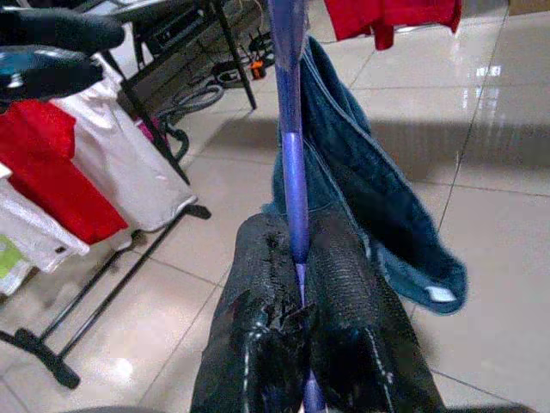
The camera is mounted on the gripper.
At what distance from the camera does the spot at pixel <463, 151> appear? Use cm. Just the number.
Answer:
106.4
Estimate the camera's range to the spot at pixel <81, 366>. Use cm. Just the number.
Answer:
102.5
Depth reading at the spot at pixel <221, 314>? Use cm. Just the number.
Answer:
6.3
